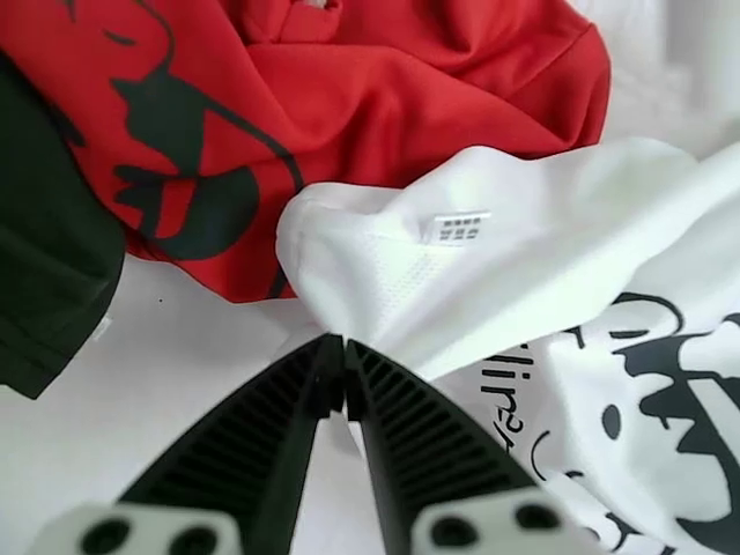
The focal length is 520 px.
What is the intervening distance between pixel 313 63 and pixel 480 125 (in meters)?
0.06

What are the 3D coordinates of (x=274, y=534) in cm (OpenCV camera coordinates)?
(-1.5, 4.2, 8.5)

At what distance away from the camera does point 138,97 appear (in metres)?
0.14

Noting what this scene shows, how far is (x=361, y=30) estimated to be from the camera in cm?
15.8

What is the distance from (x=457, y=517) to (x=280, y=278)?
0.401ft

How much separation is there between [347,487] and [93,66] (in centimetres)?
19.5

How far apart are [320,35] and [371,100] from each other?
25 mm

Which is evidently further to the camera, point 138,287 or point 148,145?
point 138,287

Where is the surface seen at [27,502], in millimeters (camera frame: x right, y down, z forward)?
(-166, 109, 253)

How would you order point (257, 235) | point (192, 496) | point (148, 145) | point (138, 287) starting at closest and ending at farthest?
point (192, 496) < point (148, 145) < point (257, 235) < point (138, 287)

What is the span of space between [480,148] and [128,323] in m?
0.16

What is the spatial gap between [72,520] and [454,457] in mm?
59

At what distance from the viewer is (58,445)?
0.794ft

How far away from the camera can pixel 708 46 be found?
7.14 inches

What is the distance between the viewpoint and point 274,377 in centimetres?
11.4

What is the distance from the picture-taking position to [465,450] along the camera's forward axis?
92mm

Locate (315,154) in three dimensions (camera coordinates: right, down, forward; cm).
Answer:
(-1.8, -4.0, 16.7)

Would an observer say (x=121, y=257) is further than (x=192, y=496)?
Yes

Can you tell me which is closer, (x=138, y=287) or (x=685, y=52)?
(x=685, y=52)

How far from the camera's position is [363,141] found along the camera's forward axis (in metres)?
0.17

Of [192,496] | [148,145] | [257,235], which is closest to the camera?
[192,496]

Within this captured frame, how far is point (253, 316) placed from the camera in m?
0.22

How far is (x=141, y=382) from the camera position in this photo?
231 millimetres
